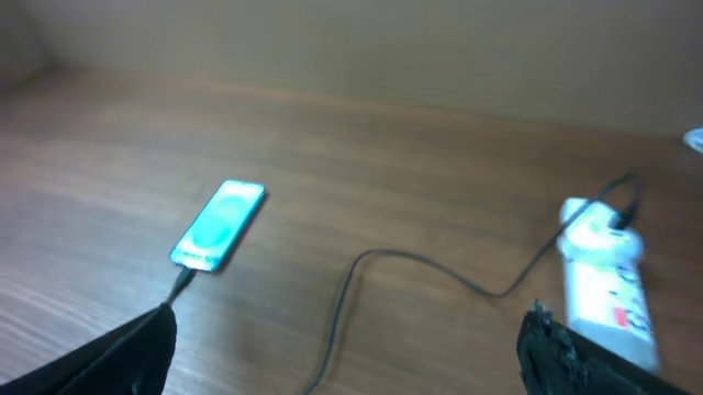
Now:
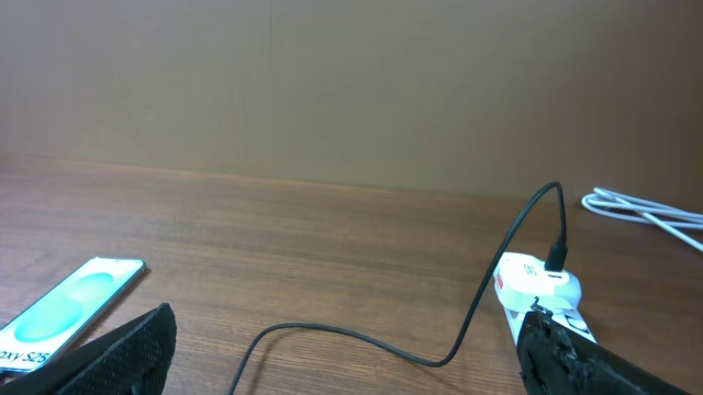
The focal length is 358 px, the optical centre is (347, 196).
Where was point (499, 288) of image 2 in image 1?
[561, 238]
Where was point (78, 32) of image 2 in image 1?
out of view
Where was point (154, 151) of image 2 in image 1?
[252, 73]
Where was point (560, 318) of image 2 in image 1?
[611, 273]
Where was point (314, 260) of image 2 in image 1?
[398, 192]
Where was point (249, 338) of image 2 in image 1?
[349, 258]
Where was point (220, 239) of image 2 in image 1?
[318, 167]
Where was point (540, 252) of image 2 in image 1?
[616, 197]
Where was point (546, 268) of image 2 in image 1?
[609, 226]
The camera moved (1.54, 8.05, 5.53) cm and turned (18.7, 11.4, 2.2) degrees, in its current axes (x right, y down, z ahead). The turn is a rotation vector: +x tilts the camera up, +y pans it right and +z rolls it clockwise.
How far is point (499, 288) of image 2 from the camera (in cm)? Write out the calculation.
Match in image 1: (561, 238)
Lens distortion: small
Without the rotation = (561, 238) rotated by (-18.7, -11.4, -2.2) degrees = (491, 348)
Disparity in y = 348 - 288 = 60 px
Pixels from centre = 348 - 196 = 152 px
Depth = (focal length * move down - pixels from centre * move ahead) / disparity = (358 * 8.05 - 152 * 5.53) / 60 = (2881.9 - 840.56) / 60 = 2041.34 / 60 = 34.0 cm
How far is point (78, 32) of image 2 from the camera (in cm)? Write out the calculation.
Match in image 1: out of view, so can't triangulate
Depth ~ 59.3 cm
